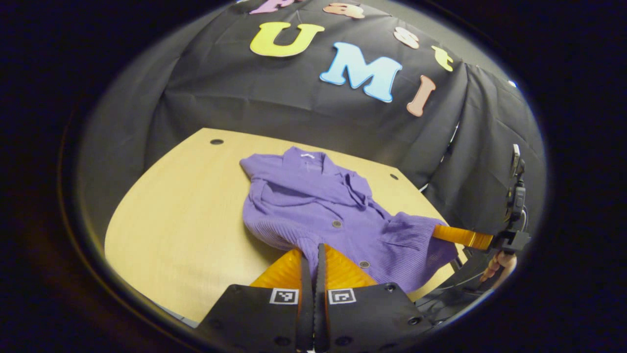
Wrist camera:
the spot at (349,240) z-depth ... 13 inches
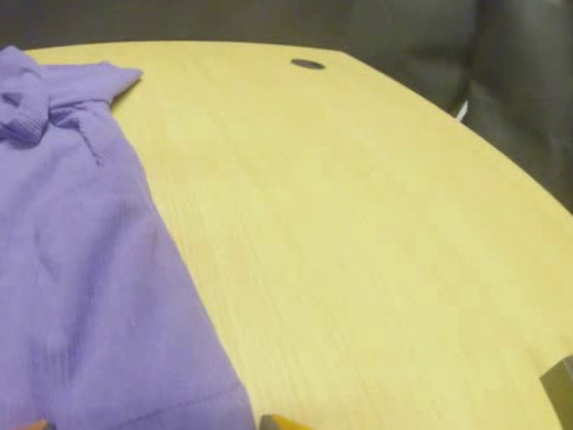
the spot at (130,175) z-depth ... 9 inches
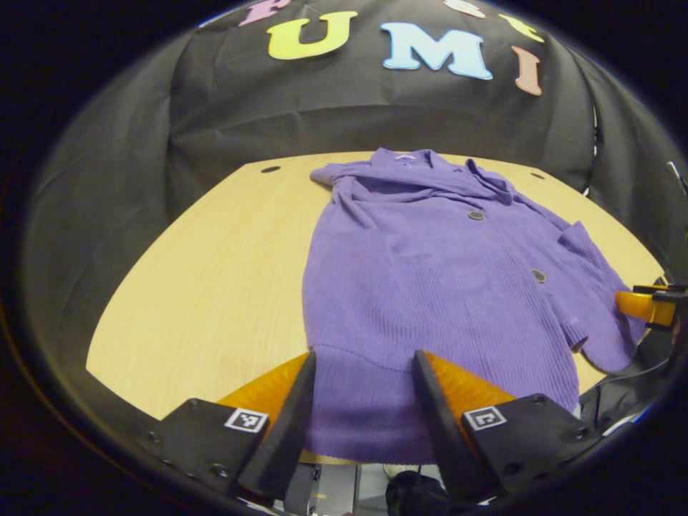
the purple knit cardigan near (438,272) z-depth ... 9 inches
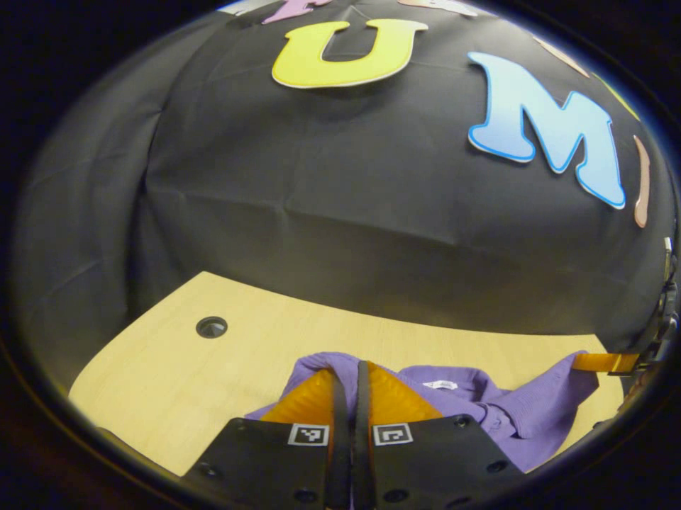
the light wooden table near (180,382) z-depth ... 8 inches
